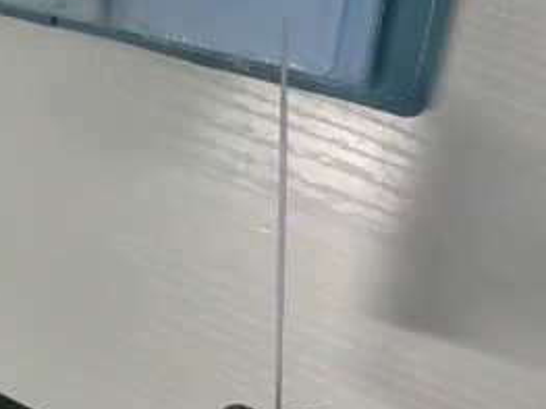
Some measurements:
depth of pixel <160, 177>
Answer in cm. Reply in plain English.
Looks like 23.8 centimetres.

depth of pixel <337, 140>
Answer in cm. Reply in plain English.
Looks like 21.4 centimetres.

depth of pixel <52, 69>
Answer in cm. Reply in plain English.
Looks like 24.5 centimetres.

